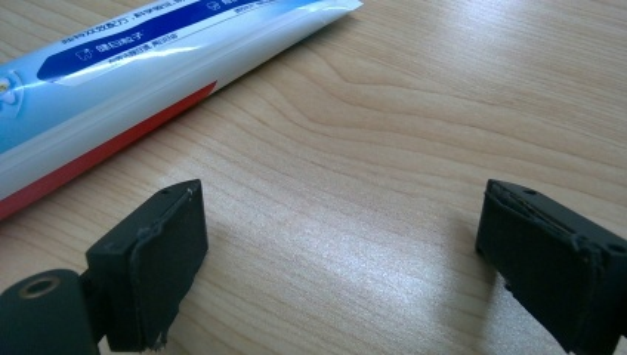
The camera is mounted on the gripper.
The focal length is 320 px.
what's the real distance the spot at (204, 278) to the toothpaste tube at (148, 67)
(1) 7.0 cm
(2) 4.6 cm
(1) 7.0 cm
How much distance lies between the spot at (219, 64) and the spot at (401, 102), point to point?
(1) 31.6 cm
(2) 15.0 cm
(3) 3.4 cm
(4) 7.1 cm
(4) 7.1 cm
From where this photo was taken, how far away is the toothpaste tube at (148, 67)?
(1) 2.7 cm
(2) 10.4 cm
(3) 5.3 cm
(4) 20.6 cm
(2) 10.4 cm
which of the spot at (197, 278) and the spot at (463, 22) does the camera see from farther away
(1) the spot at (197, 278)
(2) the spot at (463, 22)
(2) the spot at (463, 22)
